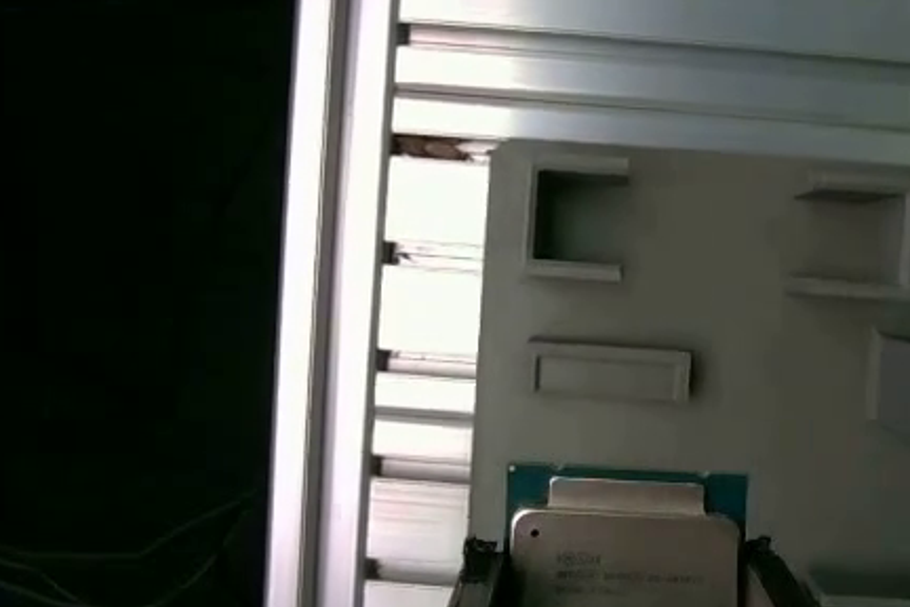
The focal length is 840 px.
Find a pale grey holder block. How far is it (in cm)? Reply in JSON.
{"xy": [860, 226], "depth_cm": 29.6}
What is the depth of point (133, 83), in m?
1.13
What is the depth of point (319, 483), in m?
0.31
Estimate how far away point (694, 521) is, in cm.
15.2
